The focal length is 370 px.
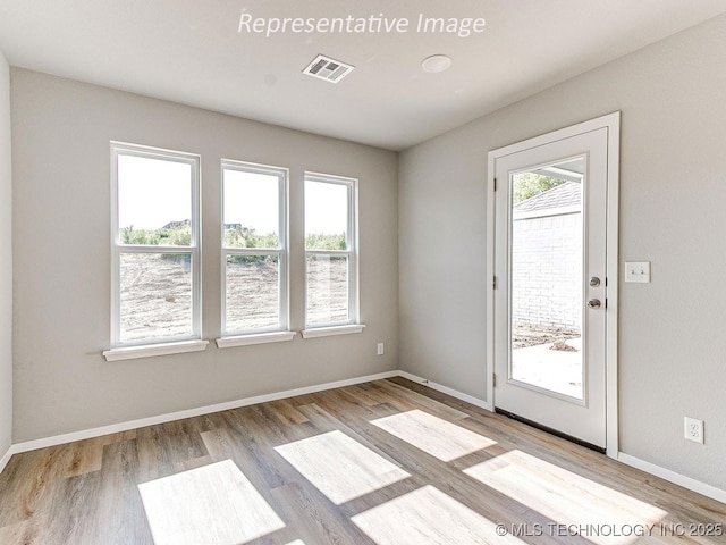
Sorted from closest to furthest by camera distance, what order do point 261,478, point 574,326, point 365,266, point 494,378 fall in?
point 261,478 → point 574,326 → point 494,378 → point 365,266

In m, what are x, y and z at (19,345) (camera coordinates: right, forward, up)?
(-2.29, 2.50, -0.49)

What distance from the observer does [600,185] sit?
97.4 inches

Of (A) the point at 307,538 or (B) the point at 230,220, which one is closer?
(A) the point at 307,538

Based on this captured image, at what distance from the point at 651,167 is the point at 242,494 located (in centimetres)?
303

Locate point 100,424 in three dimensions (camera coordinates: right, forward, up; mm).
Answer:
(-1935, 2760, -1116)

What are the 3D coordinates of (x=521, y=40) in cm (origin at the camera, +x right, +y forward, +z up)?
(92, 218, 135)

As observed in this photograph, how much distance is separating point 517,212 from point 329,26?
1937 millimetres

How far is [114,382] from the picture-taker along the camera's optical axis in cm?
281

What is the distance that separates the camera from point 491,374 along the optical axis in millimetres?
3225

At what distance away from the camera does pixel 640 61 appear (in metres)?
2.28

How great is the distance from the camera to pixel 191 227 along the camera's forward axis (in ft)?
10.4

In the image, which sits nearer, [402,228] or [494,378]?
[494,378]

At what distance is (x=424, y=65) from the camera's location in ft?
8.08

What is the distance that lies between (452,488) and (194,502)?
1391 mm

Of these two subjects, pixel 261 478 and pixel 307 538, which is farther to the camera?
pixel 261 478

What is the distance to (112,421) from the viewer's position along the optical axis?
2.80 meters

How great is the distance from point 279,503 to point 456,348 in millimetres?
2171

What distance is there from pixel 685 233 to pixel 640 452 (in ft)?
4.40

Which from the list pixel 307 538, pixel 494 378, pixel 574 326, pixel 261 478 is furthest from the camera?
pixel 494 378

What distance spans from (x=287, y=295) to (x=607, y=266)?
8.57 ft

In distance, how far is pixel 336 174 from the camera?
3.90 metres

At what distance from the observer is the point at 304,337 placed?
12.1ft
